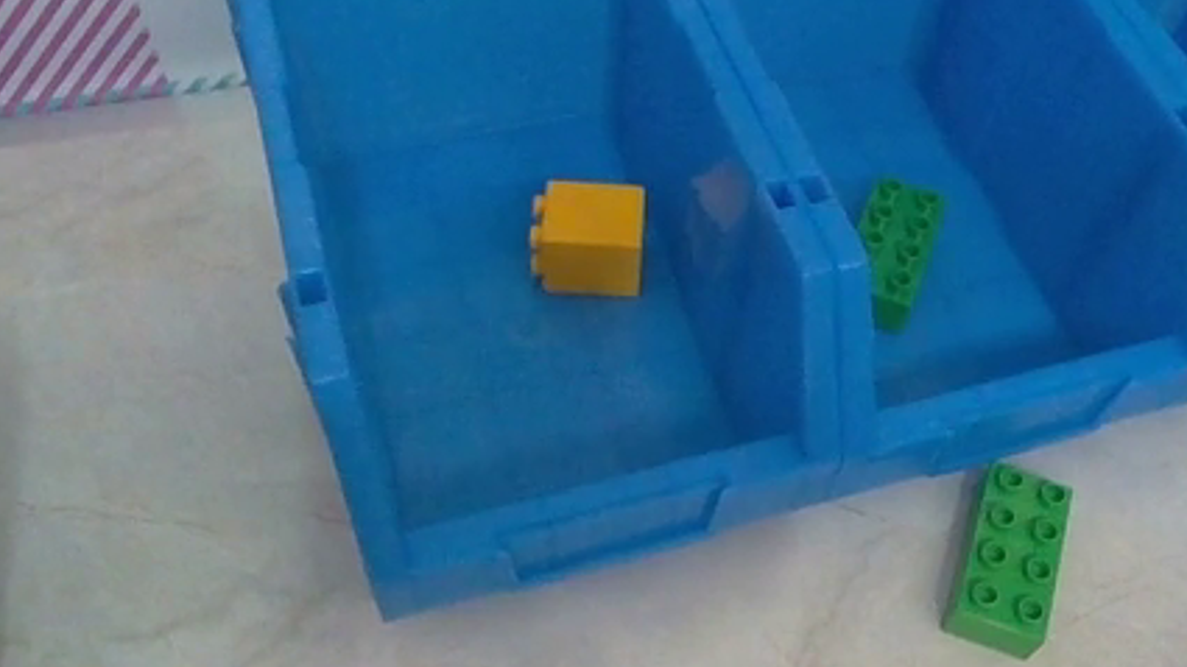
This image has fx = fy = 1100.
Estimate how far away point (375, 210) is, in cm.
46.0
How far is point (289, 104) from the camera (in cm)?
34.3
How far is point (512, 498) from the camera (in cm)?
39.7
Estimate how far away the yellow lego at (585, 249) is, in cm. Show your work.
True size: about 4.3 cm
Edge pixels: (584, 291), (589, 182)
Size in the image = sqrt((589 - 584)^2 + (291 - 182)^2) = 109 px
Distance = focal length * true size / size in the image = 1100 * 4.3 / 109 = 43.4 cm
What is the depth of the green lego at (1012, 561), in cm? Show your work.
True size: about 6.5 cm
Edge pixels: (989, 646), (1035, 479)
Size in the image = sqrt((1035 - 989)^2 + (646 - 479)^2) = 173 px
Distance = focal length * true size / size in the image = 1100 * 6.5 / 173 = 41.3 cm
